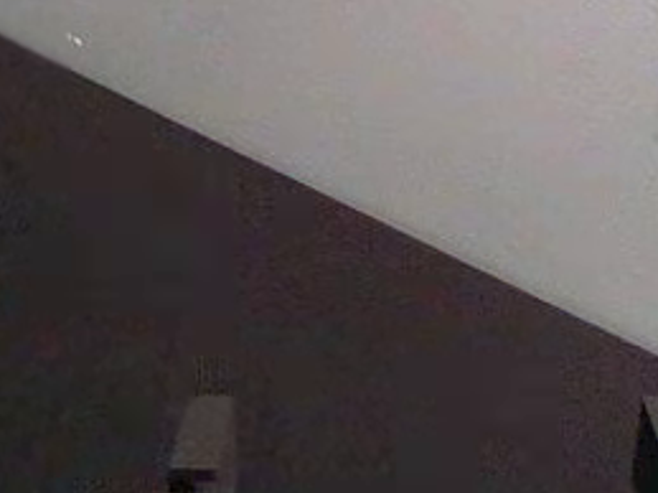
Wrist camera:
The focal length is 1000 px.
Q: Find the depth of the spot at 36,285.
A: 361 millimetres
Q: which of the spot at 49,52 and the spot at 359,285 does the camera see from farther away
A: the spot at 49,52
Q: What's the range from the camera to the spot at 565,252?
A: 440 millimetres
Q: Camera-to-spot at 146,372 range?
A: 348 millimetres
Q: Estimate the distance from the camera to the spot at 204,171.
A: 433 millimetres
